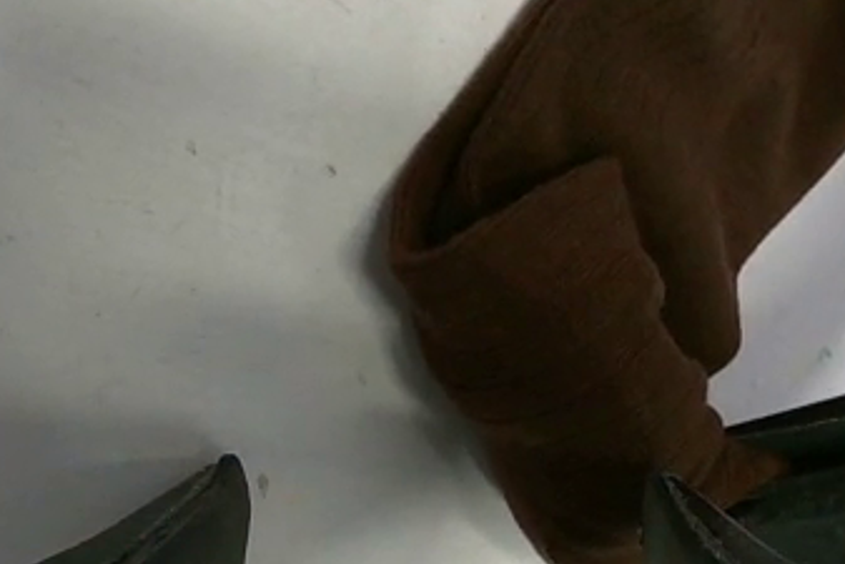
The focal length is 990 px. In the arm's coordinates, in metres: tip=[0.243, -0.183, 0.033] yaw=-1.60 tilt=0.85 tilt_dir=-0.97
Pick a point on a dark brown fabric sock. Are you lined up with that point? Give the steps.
Dark brown fabric sock: at (718, 41)
Spot straight below the gripper: (347, 433)
Offset right in the image ≈ 0.076 m
Offset up in the image ≈ 0.060 m
Image right, in the arm's axes = (cos(yaw), sin(yaw)) = (cos(-1.60), sin(-1.60)) = (-0.029, -1.000)
Image up, in the arm's axes = (-sin(yaw), cos(yaw)) = (1.000, -0.029)
Move = offset right * image right + offset up * image up = 0.076 * (-0.029, -1.000) + 0.060 * (1.000, -0.029) = (0.058, -0.078) m
Goal = tip + move = (0.243, -0.183) + (0.058, -0.078) = (0.301, -0.261) m
Distance to move = sqrt(0.058^2 + (-0.078)^2) = 0.097 m
Lined up (within 0.02 m)? 0.097 >= 0.02, so no
